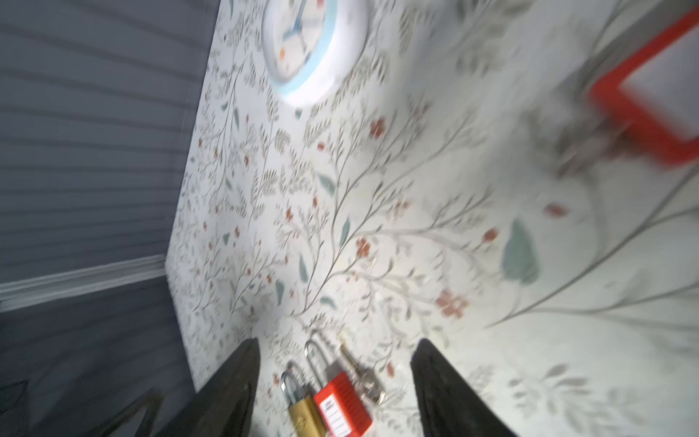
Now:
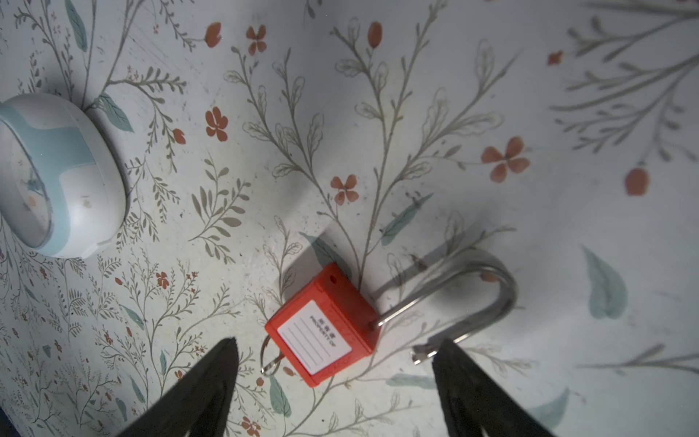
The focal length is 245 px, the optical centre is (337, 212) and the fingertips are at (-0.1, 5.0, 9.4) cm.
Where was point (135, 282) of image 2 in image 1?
[341, 141]
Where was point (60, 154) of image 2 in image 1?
out of view
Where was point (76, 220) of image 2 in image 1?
[335, 37]
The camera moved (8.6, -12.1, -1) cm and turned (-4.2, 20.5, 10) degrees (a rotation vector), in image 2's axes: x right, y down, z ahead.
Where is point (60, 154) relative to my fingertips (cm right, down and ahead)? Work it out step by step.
Same point in image 1: out of view, so can't triangulate
Depth: about 14.4 cm
Right of the camera: about -16.3 cm
Down from the camera: about -3.2 cm
From the fingertips = (right, down, depth) - fingertips = (-16.3, -3.2, 14.4) - (-0.1, 5.0, 9.4) = (-16.2, -8.2, 5.0) cm
Between the fingers? no
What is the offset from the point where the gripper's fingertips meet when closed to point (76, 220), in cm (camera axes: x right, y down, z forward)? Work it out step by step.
Same point in image 1: (335, 37)
Lens distortion: small
Without the rotation = (335, 37) rotated by (4.2, -20.5, -10) degrees = (202, 1)
Parallax in y = 1 - 220 = -219 px
Pixels from centre = 1 - 212 = -211 px
Depth = (focal length * move down - pixels from centre * move ahead) / parallax = (245 * (-12.1) - (-211) * (-1)) / (-219) = (-2964.5 - 211) / (-219) = -3175.5 / (-219) = 14.5 cm
Right of the camera = (x - centre x) * depth / focal length = (76 - 337) * 14.5 / 245 = -15.4 cm
Down from the camera = (y - centre y) * depth / focal length = (220 - 212) * 14.5 / 245 = 0.5 cm
From the fingertips = (right, down, depth) - fingertips = (-15.4, 0.5, 14.5) - (-0.1, 5.0, 9.4) = (-15.3, -4.5, 5.1) cm
Between the fingers? no
